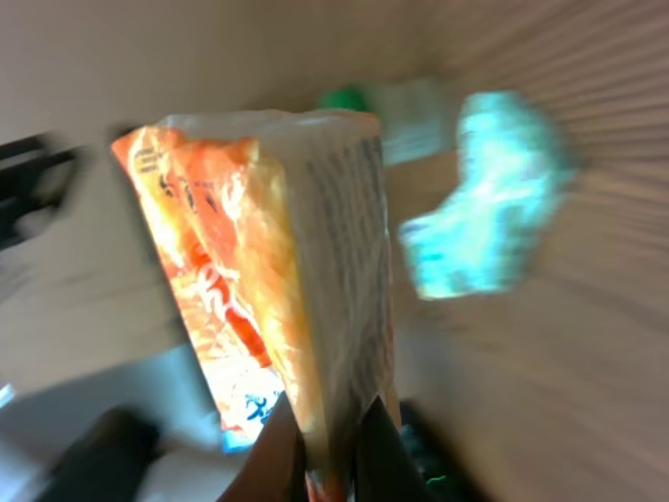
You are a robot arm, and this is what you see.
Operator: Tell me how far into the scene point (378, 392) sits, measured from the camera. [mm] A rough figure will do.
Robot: Estimated at 86 millimeters.
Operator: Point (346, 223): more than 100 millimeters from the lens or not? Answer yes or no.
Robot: No
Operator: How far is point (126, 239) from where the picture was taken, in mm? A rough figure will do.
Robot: Maybe 889 millimeters.
